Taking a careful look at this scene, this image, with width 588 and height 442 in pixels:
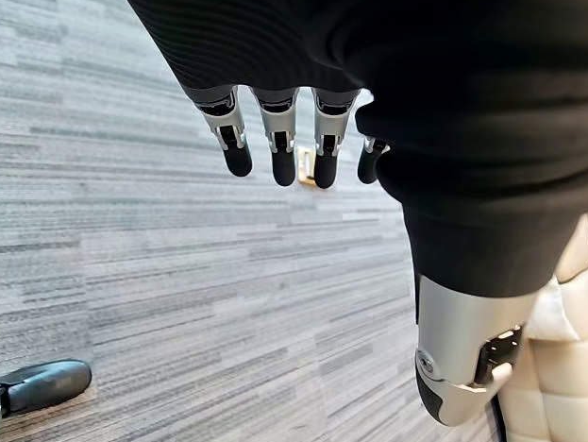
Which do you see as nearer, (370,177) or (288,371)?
(370,177)

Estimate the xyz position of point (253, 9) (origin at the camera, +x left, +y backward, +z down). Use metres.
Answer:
(0.009, -0.067, -0.046)

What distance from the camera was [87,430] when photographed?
1.520ft

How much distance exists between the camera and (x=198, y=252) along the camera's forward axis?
624 mm

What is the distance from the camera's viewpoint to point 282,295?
28.50 inches

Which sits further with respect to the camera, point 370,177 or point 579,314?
point 579,314

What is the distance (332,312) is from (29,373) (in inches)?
24.54

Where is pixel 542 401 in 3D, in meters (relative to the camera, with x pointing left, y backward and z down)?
(-0.899, -0.993, 0.655)

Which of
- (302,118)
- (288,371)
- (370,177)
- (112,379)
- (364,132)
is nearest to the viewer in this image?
(364,132)

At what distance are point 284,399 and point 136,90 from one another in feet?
2.444

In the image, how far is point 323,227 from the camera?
33.56 inches

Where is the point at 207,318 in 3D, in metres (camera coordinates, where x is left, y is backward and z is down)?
(0.179, -0.605, 0.203)

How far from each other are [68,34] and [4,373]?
59.1 cm

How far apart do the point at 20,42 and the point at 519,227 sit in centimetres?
77.2

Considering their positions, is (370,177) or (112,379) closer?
(370,177)

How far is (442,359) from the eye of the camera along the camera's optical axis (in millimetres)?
68

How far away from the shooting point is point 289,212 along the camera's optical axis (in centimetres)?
79.0

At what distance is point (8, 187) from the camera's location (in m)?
0.482

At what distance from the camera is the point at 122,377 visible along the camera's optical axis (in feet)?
1.658

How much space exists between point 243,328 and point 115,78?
1.870 feet

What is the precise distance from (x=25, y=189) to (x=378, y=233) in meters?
0.880

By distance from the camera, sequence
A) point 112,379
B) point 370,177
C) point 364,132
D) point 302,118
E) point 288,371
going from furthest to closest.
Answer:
point 302,118
point 288,371
point 112,379
point 370,177
point 364,132

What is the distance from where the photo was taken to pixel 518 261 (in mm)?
50
